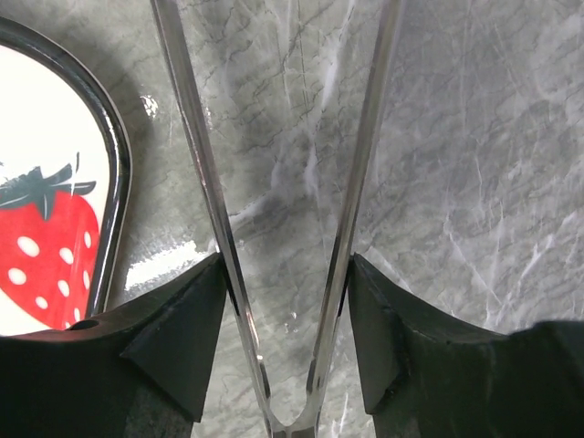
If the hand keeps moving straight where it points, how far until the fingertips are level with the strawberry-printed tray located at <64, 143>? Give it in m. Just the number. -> 0.028
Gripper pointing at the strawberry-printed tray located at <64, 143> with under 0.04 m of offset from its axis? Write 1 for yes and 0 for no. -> 0
